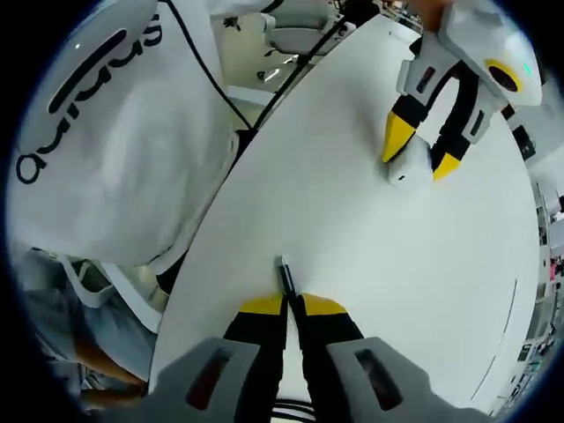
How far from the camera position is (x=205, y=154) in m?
0.288

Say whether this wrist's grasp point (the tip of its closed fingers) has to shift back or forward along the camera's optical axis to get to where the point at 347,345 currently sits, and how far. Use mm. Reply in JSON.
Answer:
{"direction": "back", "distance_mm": 74}

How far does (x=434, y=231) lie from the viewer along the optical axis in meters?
0.151

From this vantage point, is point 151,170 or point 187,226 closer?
point 151,170

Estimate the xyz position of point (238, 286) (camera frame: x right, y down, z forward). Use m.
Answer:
(-0.038, 0.052, 0.122)

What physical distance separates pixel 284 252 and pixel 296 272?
0.057 feet

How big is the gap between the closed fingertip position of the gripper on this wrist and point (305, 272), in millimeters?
13

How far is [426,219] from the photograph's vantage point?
153mm

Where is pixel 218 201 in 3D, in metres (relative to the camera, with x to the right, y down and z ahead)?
(-0.058, -0.010, 0.137)

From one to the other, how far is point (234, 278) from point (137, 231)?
21.4cm

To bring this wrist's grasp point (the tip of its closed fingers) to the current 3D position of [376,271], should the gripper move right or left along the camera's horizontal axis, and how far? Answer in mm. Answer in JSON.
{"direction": "right", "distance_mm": 57}

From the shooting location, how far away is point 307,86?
185mm

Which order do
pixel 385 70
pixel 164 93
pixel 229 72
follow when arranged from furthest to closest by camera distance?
pixel 229 72, pixel 385 70, pixel 164 93

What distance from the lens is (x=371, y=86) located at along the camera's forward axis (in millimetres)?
205

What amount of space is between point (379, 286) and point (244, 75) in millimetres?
1641

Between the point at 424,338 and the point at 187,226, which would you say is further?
the point at 187,226

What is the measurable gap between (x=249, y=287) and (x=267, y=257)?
2.6 cm

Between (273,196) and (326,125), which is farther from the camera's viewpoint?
(326,125)

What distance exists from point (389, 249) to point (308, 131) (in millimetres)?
130

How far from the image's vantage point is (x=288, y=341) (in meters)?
0.114

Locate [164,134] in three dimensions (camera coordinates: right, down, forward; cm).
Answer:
(-16.7, -10.5, 18.4)

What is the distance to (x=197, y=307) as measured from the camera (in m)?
0.114

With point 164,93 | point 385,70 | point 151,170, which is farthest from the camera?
point 385,70

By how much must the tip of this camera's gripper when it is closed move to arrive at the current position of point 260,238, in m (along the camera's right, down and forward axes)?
(-0.034, -0.038, 0.006)

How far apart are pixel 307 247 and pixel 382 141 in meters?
0.138

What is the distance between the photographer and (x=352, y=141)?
167mm

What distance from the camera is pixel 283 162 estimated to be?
0.152 m
